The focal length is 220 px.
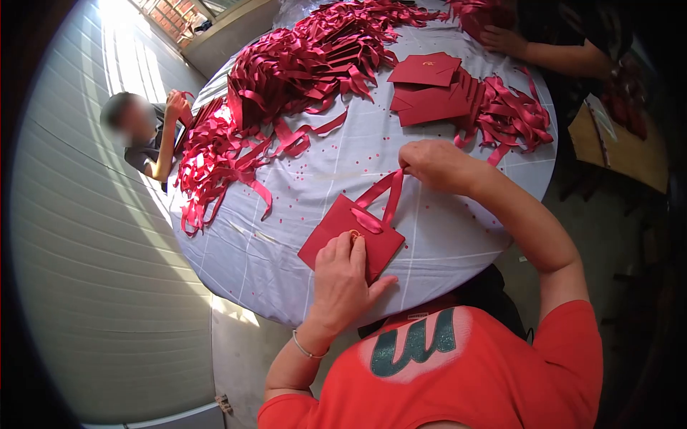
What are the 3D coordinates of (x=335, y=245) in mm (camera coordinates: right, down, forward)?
(-20, 43, 328)

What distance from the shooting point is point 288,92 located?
497mm

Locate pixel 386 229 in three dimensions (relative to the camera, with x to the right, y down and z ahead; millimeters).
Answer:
(61, 20, 358)

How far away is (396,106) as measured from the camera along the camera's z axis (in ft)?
1.327

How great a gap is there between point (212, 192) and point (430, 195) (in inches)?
20.90

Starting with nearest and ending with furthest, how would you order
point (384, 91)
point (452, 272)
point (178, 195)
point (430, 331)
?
1. point (430, 331)
2. point (452, 272)
3. point (384, 91)
4. point (178, 195)

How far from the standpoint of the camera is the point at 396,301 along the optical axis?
1.089ft

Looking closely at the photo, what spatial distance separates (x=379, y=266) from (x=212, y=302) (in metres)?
1.794

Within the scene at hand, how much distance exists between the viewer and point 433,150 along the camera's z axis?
0.272m

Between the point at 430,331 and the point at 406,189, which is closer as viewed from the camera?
the point at 430,331

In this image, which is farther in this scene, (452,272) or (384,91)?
(384,91)

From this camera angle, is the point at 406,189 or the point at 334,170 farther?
the point at 334,170

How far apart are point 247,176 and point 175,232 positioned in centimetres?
34.6

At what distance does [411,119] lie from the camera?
0.382 m

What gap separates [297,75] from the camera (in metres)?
0.459

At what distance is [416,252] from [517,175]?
0.790 ft

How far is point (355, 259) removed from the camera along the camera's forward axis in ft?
1.027

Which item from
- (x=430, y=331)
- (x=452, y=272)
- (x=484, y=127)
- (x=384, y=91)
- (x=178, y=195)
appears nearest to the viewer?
(x=430, y=331)

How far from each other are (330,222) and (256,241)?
0.174 metres

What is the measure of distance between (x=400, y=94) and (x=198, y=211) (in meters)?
0.586

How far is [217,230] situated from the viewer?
1.580ft

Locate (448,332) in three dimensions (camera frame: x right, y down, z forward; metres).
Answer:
(0.126, 0.145, 0.229)

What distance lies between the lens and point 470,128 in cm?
36.5
